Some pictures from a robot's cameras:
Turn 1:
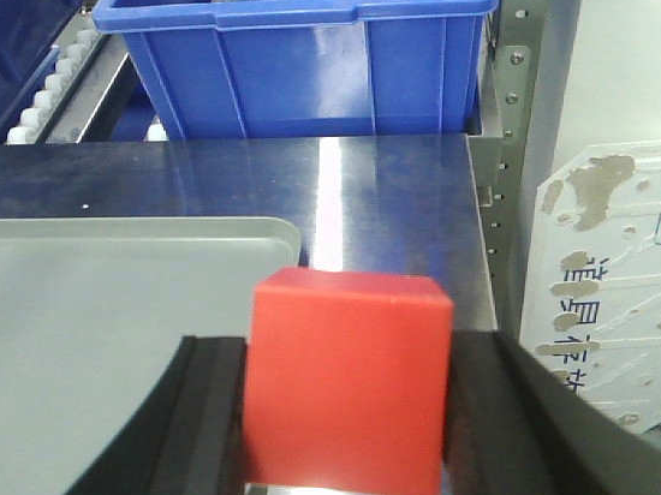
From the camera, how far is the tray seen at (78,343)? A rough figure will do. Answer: It's 16 in away.
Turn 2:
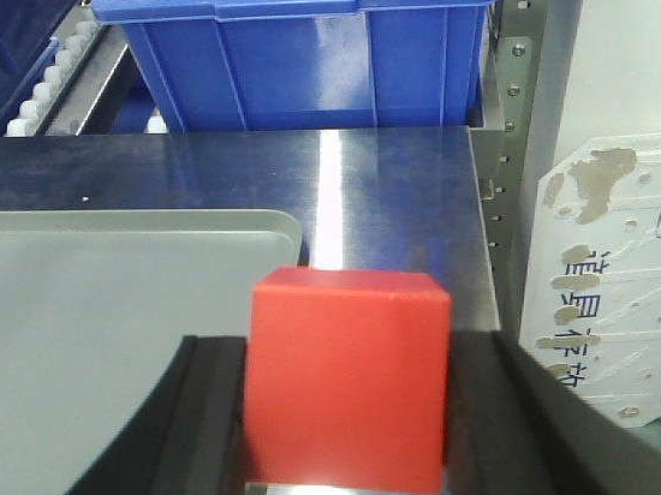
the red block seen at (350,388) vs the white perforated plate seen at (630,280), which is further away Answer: I'd go with the white perforated plate.
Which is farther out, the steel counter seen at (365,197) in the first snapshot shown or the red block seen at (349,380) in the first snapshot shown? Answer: The steel counter, I'd say.
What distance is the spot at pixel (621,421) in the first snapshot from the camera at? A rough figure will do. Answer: Estimated at 46 in.
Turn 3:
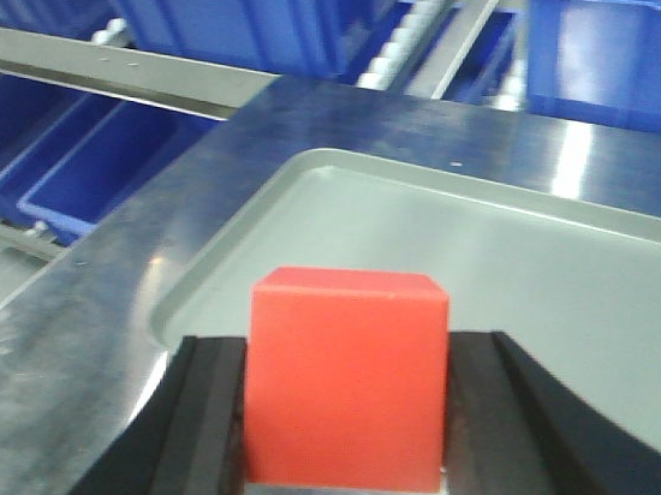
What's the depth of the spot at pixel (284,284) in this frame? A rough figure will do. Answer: It's 4 in away.
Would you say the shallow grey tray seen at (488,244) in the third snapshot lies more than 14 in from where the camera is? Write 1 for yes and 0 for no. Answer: 1
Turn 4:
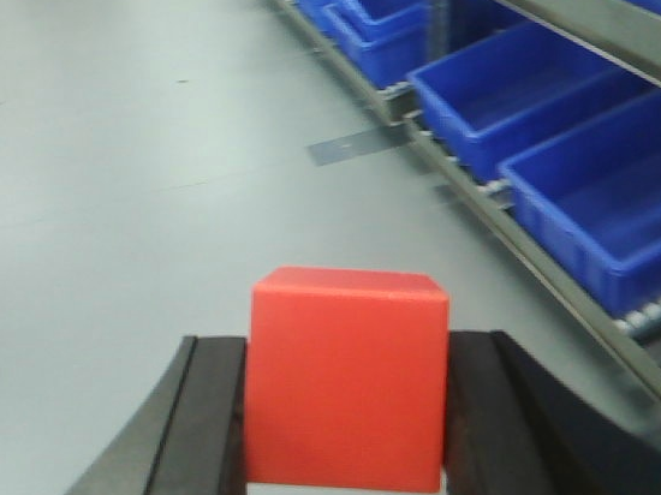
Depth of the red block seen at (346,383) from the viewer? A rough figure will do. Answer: I'd estimate 4 in.
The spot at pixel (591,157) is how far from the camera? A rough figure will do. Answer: 51 in.
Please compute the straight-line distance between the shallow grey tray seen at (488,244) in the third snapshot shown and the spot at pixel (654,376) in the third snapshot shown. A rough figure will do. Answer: Around 5 in, point to point.
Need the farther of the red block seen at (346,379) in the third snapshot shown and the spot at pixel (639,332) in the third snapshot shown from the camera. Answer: I think the spot at pixel (639,332) in the third snapshot shown.
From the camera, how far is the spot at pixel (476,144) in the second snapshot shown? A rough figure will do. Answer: Close to 23 in.
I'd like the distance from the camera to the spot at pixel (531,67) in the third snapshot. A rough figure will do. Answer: Looks like 23 in.
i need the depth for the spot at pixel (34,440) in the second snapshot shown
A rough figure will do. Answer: It's 14 in away.
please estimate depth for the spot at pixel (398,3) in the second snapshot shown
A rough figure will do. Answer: Looks like 19 in.
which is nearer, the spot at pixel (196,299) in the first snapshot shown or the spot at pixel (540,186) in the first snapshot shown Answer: The spot at pixel (196,299) in the first snapshot shown sits closer.
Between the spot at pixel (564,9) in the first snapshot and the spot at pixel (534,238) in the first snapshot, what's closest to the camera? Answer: The nearer one is the spot at pixel (564,9) in the first snapshot.
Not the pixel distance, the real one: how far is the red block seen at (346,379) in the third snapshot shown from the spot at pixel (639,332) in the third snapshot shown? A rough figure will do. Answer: The distance is about 13 in.
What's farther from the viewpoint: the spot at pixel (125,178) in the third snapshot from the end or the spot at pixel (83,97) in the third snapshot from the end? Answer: That would be the spot at pixel (83,97) in the third snapshot from the end.
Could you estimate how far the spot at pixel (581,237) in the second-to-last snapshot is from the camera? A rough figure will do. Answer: Around 17 in.
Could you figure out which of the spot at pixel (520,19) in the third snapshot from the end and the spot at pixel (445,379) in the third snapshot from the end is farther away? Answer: Looks like the spot at pixel (520,19) in the third snapshot from the end.
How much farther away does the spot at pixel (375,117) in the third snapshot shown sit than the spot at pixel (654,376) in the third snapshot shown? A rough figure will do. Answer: Estimated 9 in.
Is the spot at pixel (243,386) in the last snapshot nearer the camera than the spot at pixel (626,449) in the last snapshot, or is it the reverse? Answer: Looks like the spot at pixel (626,449) in the last snapshot.
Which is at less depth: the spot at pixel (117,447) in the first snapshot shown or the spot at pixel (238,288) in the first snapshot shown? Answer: Closer: the spot at pixel (117,447) in the first snapshot shown
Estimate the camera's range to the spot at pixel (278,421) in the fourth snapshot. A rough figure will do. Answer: Maybe 4 in.
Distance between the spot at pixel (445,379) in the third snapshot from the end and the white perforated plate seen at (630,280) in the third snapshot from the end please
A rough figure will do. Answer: Around 38 in.
